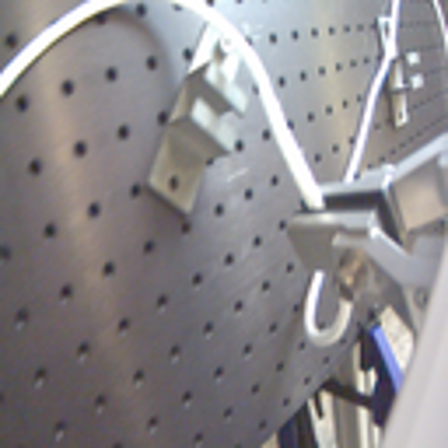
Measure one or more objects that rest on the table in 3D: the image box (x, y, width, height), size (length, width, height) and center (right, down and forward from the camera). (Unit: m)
1. metal bracket: [147, 28, 101, 186], [0.083, 0.030, 0.029], [-0.010, -0.046, 0.201] m

